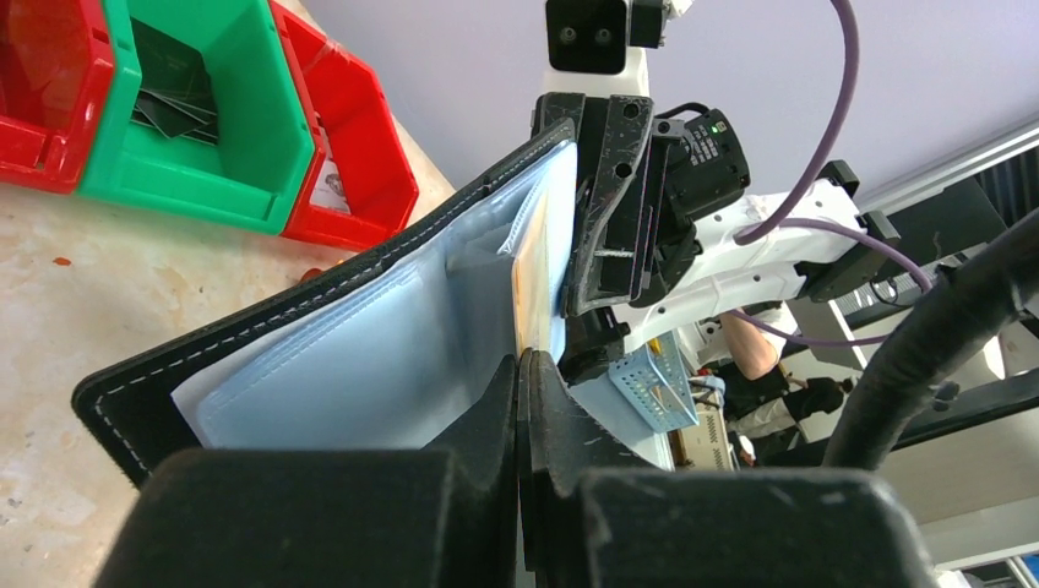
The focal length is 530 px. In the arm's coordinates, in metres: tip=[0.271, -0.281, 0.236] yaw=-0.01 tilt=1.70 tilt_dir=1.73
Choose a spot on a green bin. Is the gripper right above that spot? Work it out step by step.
Green bin: at (228, 183)
Where the gripper would land: (125, 578)
Gap right in the picture ≈ -0.083 m (measured parallel to the ground, though from here the point appears right of the landing spot)
Gap up in the picture ≈ 0.191 m
Picture right, in the arm's axes = (cos(yaw), sin(yaw)) = (cos(-0.01), sin(-0.01)) = (1.000, -0.010)
Picture up, in the arm's axes = (-sin(yaw), cos(yaw)) = (0.010, 1.000)
Move = gap right × picture right + gap up × picture up = -0.083 × (1.000, -0.010) + 0.191 × (0.010, 1.000) = (-0.081, 0.192) m
Target = tip + move = (0.271, -0.281) + (-0.081, 0.192) = (0.190, -0.089) m
Distance to move = √((-0.081)² + 0.192²) = 0.208 m
Lined up (within 0.02 m)? 0.208 ≥ 0.02, so no
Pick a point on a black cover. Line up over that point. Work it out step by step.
Black cover: at (124, 404)
Where the gripper would land: (125, 578)
Gap right in the picture ≈ -0.072 m
Gap up in the picture ≈ -0.048 m (measured parallel to the ground, though from here the point appears above the landing spot)
Picture right, in the arm's axes = (cos(yaw), sin(yaw)) = (cos(-0.01), sin(-0.01)) = (1.000, -0.010)
Picture up, in the arm's axes = (-sin(yaw), cos(yaw)) = (0.010, 1.000)
Move = gap right × picture right + gap up × picture up = -0.072 × (1.000, -0.010) + (-0.048) × (0.010, 1.000) = (-0.072, -0.047) m
Target = tip + move = (0.271, -0.281) + (-0.072, -0.047) = (0.199, -0.328) m
Distance to move = √((-0.072)² + (-0.047)²) = 0.086 m
Lined up before the move (within 0.02 m)? 0.086 ≥ 0.02, so no
